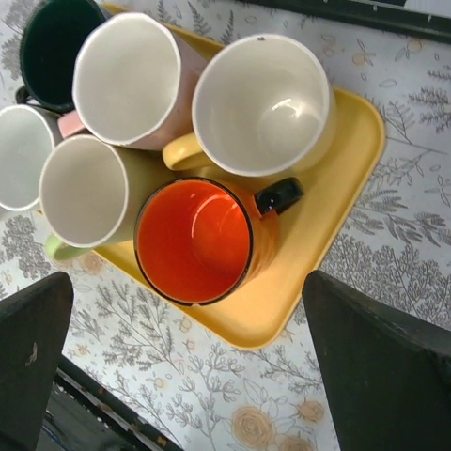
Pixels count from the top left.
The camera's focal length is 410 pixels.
Q: Where does the orange cup at column 202, row 240 sit, left or right, with respect to the gripper?
A: Right
Q: How far is the orange cup at column 202, row 240 from where the picture was taken? I need it in inches. Round it.
A: 14 inches
